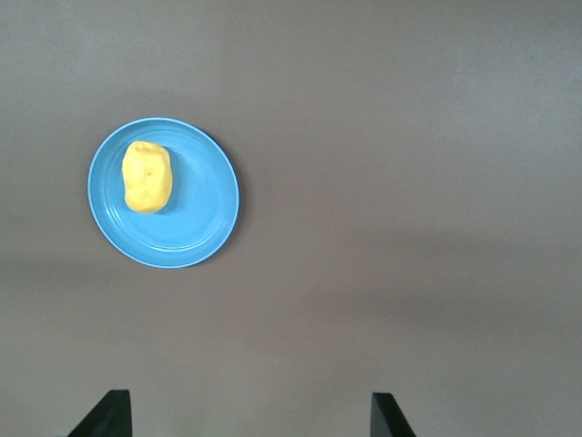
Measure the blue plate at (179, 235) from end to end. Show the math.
Physical size ≈ 19.7 cm
Endpoints: (108, 137), (218, 247)
Size in pixels = √((218 − 108)² + (247 − 137)²) = 156 px
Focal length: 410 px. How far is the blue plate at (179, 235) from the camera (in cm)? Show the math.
Distance = focal length × physical size / size in pixels = 410 × 19.7 / 156 = 51.8 cm
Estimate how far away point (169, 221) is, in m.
0.562
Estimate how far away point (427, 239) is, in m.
0.569
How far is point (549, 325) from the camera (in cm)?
60.6
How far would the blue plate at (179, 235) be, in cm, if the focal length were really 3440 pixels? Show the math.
Distance = focal length × physical size / size in pixels = 3440 × 19.7 / 156 = 434.4 cm
